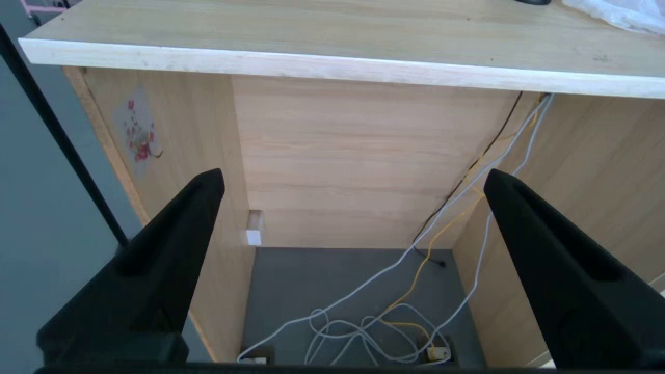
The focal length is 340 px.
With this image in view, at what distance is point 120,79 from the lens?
1.086 feet

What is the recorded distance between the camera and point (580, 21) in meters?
0.364

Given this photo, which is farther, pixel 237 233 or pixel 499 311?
pixel 499 311

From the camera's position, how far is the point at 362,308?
44.87 inches

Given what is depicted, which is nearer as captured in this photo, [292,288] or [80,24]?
[80,24]

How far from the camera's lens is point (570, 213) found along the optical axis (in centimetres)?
76.7

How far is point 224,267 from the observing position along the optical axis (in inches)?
30.70

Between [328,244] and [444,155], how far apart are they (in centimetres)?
51.8

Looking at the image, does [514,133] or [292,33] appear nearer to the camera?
[292,33]

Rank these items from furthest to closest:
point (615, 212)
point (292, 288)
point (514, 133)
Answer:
point (292, 288)
point (514, 133)
point (615, 212)

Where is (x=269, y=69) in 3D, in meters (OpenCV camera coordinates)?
(-0.046, -0.090, 0.245)

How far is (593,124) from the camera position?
0.713 meters

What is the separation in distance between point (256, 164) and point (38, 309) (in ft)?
2.757

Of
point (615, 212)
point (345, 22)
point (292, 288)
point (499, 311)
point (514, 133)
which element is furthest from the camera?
point (292, 288)

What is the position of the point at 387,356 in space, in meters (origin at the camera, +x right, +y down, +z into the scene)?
(0.158, 0.488, 1.061)

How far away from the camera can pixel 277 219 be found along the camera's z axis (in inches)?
44.76

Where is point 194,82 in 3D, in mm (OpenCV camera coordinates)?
(-220, -178, 543)

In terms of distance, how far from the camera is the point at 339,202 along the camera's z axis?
3.572 ft

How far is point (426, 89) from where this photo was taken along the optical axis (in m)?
0.826

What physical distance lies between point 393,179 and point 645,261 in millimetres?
581

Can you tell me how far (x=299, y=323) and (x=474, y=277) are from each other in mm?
586

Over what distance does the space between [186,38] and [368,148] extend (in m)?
0.721

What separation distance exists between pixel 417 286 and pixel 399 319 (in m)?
0.137
